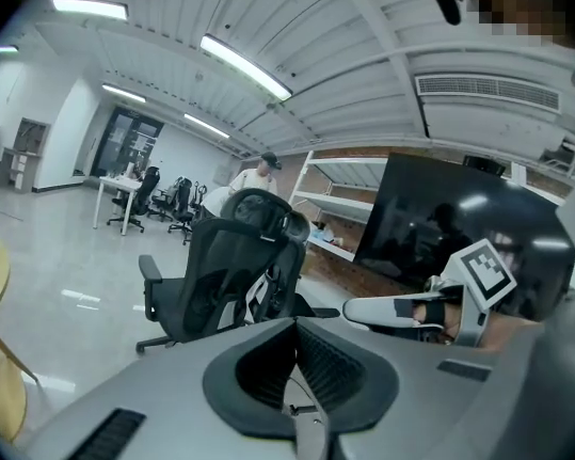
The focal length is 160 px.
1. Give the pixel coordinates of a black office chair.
column 230, row 272
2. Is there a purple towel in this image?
no
